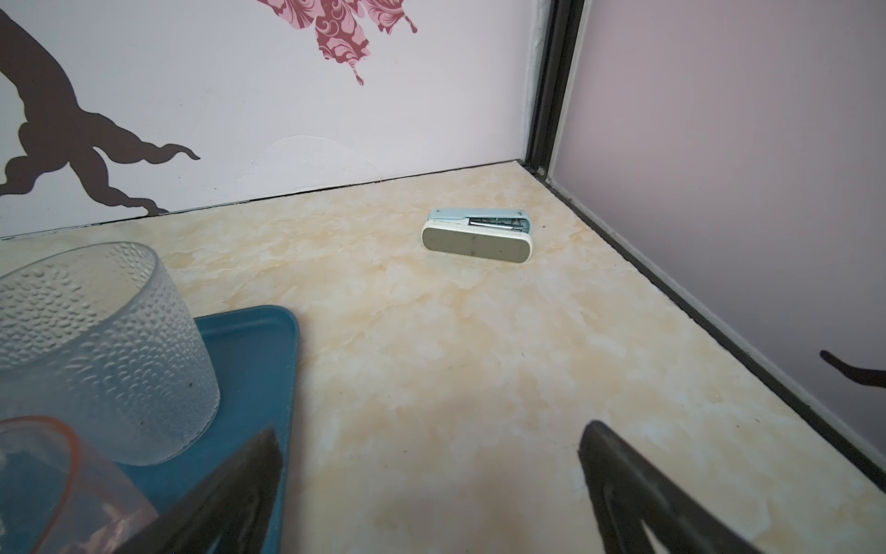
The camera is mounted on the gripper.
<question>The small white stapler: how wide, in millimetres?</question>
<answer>48 mm</answer>
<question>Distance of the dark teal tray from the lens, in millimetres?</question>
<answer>247 mm</answer>
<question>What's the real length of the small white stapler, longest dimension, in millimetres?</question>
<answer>104 mm</answer>
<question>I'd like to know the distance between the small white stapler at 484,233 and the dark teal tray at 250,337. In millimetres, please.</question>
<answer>216 mm</answer>
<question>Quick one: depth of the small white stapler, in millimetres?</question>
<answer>296 mm</answer>
